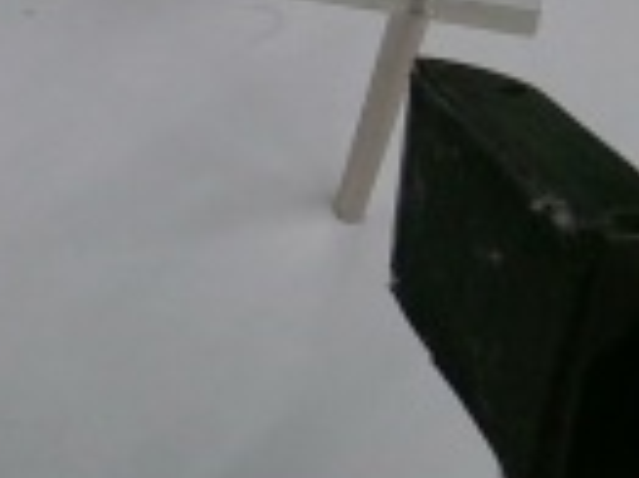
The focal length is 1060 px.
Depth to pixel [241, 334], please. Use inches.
7.3 in from the camera.
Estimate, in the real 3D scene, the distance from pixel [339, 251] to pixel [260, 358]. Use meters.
About 0.029 m apart.
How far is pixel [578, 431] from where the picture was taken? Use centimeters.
Approximately 8.6 cm.
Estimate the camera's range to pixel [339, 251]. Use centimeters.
Roughly 20.1 cm from the viewpoint.
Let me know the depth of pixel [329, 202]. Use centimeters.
Roughly 20.7 cm.
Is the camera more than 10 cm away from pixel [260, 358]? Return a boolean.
true
